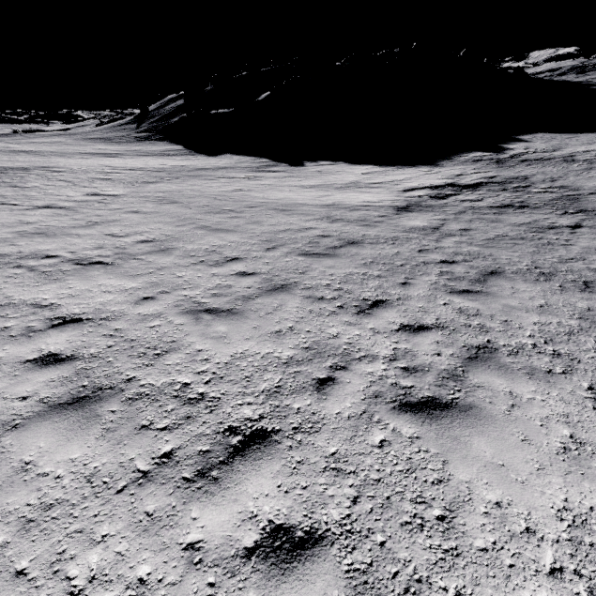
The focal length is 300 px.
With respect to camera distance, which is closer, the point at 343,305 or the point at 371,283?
the point at 343,305

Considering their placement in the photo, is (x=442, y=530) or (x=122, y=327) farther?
(x=122, y=327)

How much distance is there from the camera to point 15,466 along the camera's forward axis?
116 inches

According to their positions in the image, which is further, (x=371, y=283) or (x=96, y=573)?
(x=371, y=283)

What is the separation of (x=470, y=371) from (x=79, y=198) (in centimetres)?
1766

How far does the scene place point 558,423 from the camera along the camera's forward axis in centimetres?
387

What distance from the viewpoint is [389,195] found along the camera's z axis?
58.6 ft

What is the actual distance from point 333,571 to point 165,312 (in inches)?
188

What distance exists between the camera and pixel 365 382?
4.34 meters

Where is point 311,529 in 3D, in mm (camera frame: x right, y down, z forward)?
(114, 2020, 2611)

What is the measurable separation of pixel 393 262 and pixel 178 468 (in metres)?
7.43

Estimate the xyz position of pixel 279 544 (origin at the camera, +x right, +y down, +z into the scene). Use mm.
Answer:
(-157, 2058, 2497)

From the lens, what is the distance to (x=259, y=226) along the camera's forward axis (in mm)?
11425

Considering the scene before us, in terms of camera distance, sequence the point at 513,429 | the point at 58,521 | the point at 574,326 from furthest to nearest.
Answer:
1. the point at 574,326
2. the point at 513,429
3. the point at 58,521

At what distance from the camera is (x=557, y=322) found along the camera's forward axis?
240 inches

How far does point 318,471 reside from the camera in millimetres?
3088

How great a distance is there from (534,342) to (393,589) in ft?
16.4

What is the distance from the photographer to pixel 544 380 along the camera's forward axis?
4.60 metres

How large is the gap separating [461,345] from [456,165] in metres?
24.3

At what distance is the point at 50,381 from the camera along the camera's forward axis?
3992 millimetres

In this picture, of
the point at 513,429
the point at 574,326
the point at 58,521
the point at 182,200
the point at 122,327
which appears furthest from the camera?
the point at 182,200

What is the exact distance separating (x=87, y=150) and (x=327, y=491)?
1967 inches

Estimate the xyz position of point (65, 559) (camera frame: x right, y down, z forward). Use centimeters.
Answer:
(-180, 203, 232)
